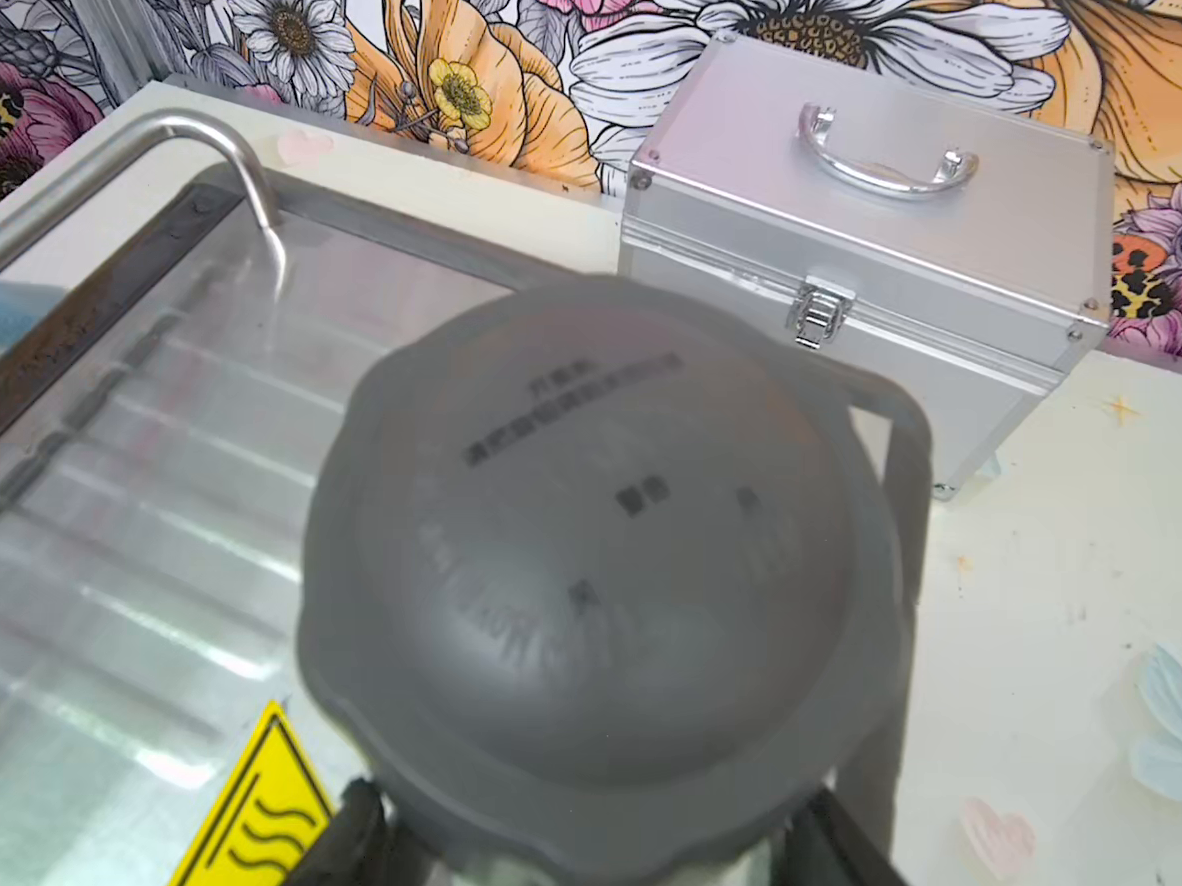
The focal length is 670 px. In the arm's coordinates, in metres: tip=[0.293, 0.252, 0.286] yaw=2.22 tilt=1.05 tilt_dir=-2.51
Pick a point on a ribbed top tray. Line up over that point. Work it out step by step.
Ribbed top tray: pixel (114, 530)
Going straight down, the gripper lands at: (574, 882)
Error right in the picture ≈ -0.093 m
Error up in the picture ≈ 0.047 m
Picture right, in the arm's axes = (cos(yaw), sin(yaw)) = (cos(2.22), sin(2.22)) = (-0.605, 0.797)
Picture up, in the arm's axes = (-sin(yaw), cos(yaw)) = (-0.797, -0.605)
Move = error right · picture right + error up · picture up = -0.093 · (-0.605, 0.797) + 0.047 · (-0.797, -0.605) = (0.019, -0.103) m
Target = tip + move = (0.293, 0.252) + (0.019, -0.103) = (0.312, 0.149) m
Distance to move = √(0.019² + (-0.103)²) = 0.105 m
Lined up before moving (within 0.02 m)? 0.105 ≥ 0.02, so no
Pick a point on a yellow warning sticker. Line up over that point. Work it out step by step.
Yellow warning sticker: pixel (239, 830)
Going straight down, the gripper lands at: (574, 882)
Error right in the picture ≈ -0.055 m
Error up in the picture ≈ -0.001 m
Picture right, in the arm's axes = (cos(yaw), sin(yaw)) = (cos(2.22), sin(2.22)) = (-0.605, 0.797)
Picture up, in the arm's axes = (-sin(yaw), cos(yaw)) = (-0.797, -0.605)
Move = error right · picture right + error up · picture up = -0.055 · (-0.605, 0.797) + (-0.001) · (-0.797, -0.605) = (0.034, -0.043) m
Target = tip + move = (0.293, 0.252) + (0.034, -0.043) = (0.327, 0.209) m
Distance to move = √(0.034² + (-0.043)²) = 0.055 m
Lined up before moving (within 0.02 m)? 0.055 ≥ 0.02, so no
